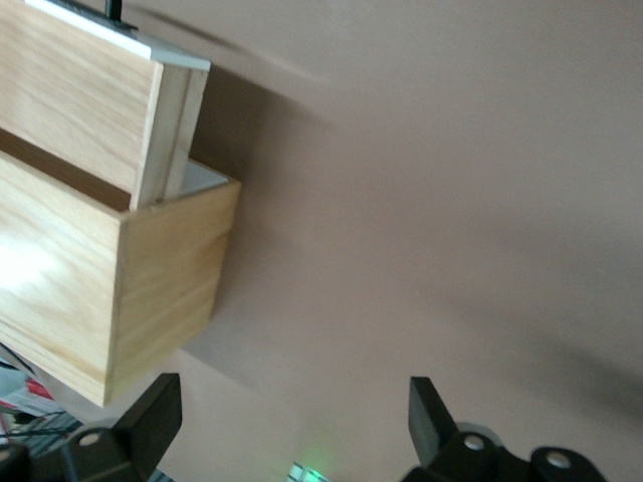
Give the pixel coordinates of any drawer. 80,90
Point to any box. 101,291
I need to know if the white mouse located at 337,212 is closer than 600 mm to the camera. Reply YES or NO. This photo doesn't show any white mouse.
